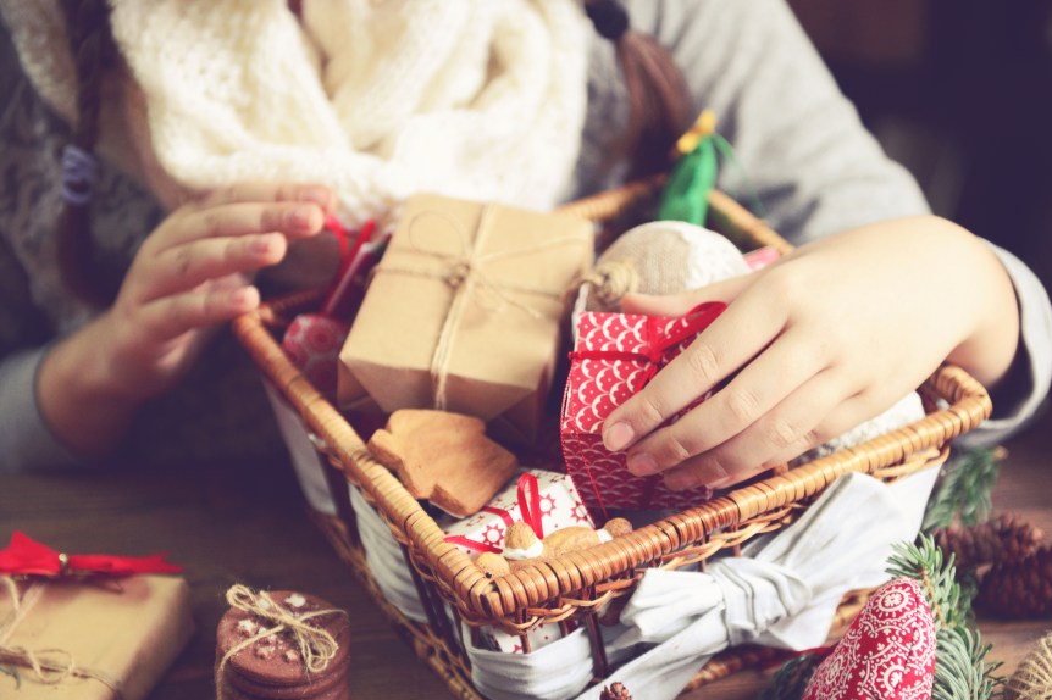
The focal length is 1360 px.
* **the brown paper wrapped gift at (465, 312) grasp width:** 10 centimetres
* **length estimate for the red bow at (660, 340):** 7 centimetres
* **point-to-point distance the evergreen sprig at (953, 659)–the brown paper wrapped gift at (465, 312):** 25 centimetres
* **camera proximity the brown paper wrapped gift at (465, 312) vs the evergreen sprig at (953, 659):** the evergreen sprig
